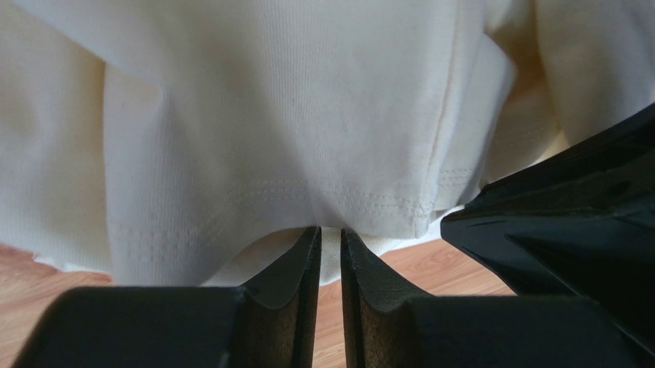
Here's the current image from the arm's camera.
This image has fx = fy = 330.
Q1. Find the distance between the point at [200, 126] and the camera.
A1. The camera is 100 mm from the point at [200, 126].

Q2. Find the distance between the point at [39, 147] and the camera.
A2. The camera is 99 mm from the point at [39, 147].

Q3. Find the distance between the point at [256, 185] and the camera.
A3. The camera is 115 mm from the point at [256, 185].

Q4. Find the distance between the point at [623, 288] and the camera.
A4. The camera is 93 mm from the point at [623, 288].

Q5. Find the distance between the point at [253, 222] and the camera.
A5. The camera is 119 mm from the point at [253, 222].

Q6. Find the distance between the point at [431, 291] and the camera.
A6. The camera is 278 mm from the point at [431, 291].

